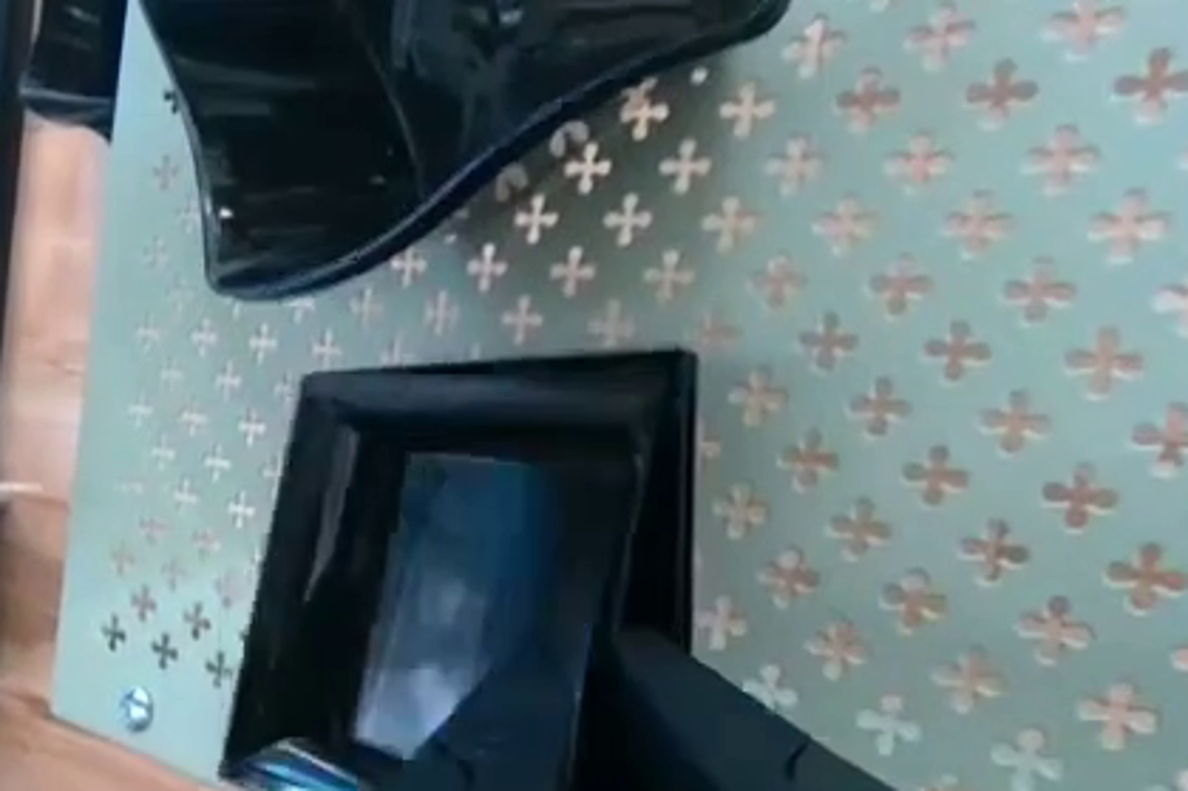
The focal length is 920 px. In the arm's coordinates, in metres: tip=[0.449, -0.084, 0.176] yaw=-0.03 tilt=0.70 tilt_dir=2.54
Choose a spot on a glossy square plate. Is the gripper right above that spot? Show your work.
Glossy square plate: pixel (469, 568)
Going straight down, the gripper lands at: (700, 629)
Offset right in the picture ≈ -0.026 m
Offset up in the picture ≈ 0.009 m
Picture right, in the arm's axes = (cos(yaw), sin(yaw)) = (cos(-0.03), sin(-0.03)) = (1.000, -0.030)
Picture up, in the arm's axes = (-sin(yaw), cos(yaw)) = (0.030, 1.000)
Move = offset right × picture right + offset up × picture up = -0.026 × (1.000, -0.030) + 0.009 × (0.030, 1.000) = (-0.026, 0.010) m
New position = tip + move = (0.449, -0.084) + (-0.026, 0.010) = (0.423, -0.074) m
Length of the move = √((-0.026)² + 0.010²) = 0.028 m
Lined up (within 0.02 m)? 0.028 ≥ 0.02, so no
